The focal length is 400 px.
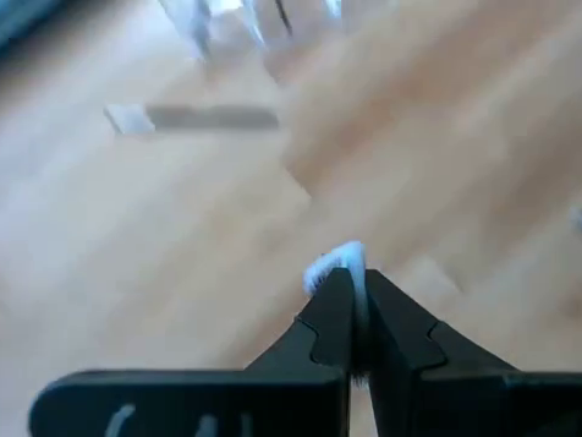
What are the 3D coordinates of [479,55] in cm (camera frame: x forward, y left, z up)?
(28.6, -14.2, 12.2)

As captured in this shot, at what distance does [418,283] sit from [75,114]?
0.975 feet

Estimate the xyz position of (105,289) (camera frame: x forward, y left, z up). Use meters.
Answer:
(0.295, 0.132, -0.051)

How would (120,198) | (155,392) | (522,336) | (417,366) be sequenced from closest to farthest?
1. (155,392)
2. (417,366)
3. (522,336)
4. (120,198)

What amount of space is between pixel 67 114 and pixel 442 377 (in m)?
0.361

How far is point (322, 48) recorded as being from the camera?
30.9cm

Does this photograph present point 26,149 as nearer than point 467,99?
No

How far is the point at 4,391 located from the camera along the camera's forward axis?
11.48 inches

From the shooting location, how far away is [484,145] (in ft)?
0.891

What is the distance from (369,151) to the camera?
0.284m

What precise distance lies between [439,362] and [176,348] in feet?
0.820

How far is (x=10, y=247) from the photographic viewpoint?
316 mm

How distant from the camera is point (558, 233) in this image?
0.821 feet

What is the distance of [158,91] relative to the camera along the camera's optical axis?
324 mm

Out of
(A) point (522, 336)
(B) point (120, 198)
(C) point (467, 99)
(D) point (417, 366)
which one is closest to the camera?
(D) point (417, 366)

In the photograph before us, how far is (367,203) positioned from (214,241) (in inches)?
4.42

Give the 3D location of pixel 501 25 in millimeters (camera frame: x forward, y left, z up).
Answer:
(289, -161, 147)

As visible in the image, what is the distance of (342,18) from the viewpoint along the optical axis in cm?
31.1

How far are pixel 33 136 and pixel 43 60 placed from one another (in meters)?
0.068

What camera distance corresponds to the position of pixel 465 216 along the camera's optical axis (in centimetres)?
26.3

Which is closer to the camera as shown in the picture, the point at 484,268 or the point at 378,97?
the point at 484,268

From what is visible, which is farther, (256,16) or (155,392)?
(256,16)

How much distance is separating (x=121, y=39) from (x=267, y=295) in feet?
0.806
